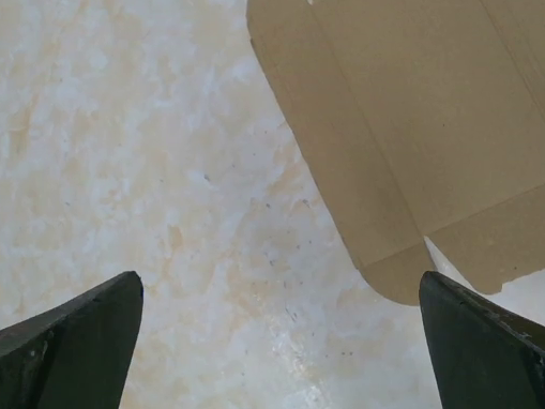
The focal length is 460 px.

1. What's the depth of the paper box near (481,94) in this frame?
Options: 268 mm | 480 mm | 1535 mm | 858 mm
268 mm
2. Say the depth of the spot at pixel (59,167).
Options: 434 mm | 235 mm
434 mm
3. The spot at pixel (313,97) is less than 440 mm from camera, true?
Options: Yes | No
Yes
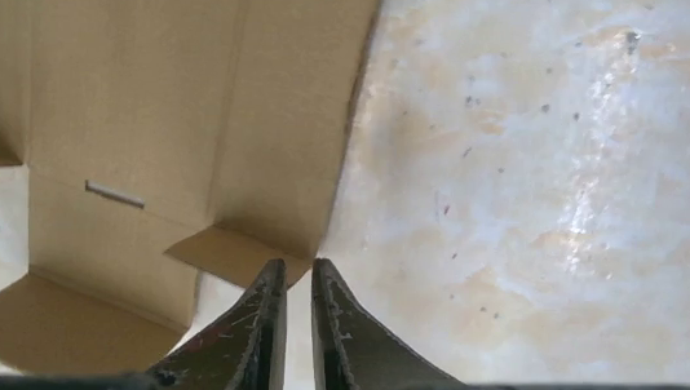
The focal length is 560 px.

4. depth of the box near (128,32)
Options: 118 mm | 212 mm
212 mm
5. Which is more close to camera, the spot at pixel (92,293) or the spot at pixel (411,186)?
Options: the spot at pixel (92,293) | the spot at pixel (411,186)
the spot at pixel (411,186)
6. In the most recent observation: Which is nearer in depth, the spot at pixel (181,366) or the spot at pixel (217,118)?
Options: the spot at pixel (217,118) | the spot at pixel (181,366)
the spot at pixel (181,366)
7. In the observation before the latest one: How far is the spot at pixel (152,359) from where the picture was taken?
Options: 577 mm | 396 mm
396 mm
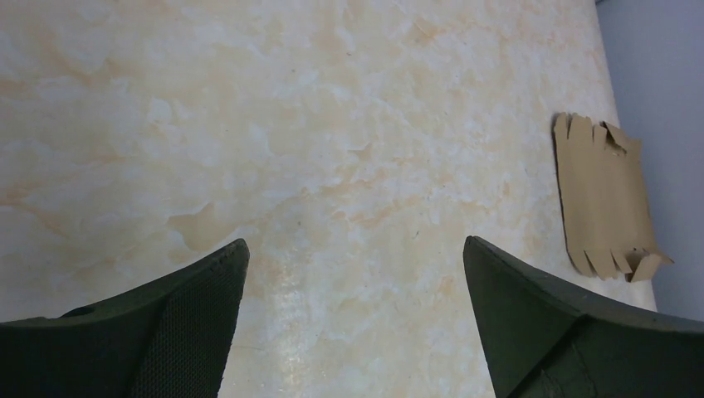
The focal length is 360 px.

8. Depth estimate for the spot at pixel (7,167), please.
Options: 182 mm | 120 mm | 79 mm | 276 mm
182 mm
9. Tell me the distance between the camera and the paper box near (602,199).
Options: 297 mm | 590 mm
590 mm
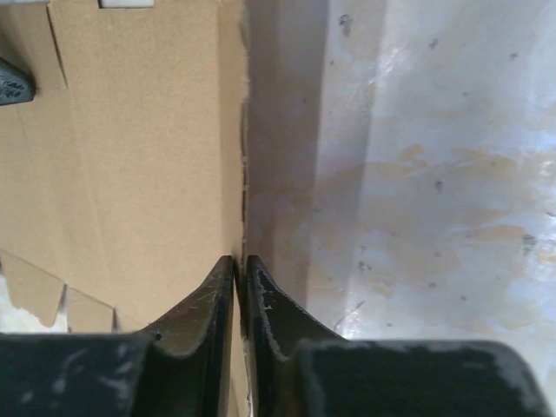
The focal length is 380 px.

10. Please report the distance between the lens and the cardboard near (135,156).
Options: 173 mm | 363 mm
173 mm
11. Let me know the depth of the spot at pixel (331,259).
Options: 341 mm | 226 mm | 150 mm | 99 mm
150 mm
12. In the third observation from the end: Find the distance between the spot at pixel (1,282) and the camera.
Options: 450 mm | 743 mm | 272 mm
272 mm
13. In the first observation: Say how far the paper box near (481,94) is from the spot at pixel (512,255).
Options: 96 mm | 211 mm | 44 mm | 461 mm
96 mm
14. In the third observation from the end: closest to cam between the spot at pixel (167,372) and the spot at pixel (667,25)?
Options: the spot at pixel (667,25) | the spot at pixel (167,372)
the spot at pixel (167,372)
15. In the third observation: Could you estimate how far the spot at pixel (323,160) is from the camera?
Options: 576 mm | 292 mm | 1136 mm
292 mm
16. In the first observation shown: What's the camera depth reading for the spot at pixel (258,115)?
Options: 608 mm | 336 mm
336 mm
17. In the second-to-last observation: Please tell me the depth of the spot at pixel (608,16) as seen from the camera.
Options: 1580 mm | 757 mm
757 mm
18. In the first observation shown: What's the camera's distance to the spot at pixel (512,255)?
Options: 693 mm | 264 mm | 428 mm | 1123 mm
264 mm
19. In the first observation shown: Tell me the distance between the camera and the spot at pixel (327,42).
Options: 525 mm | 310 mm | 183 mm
310 mm
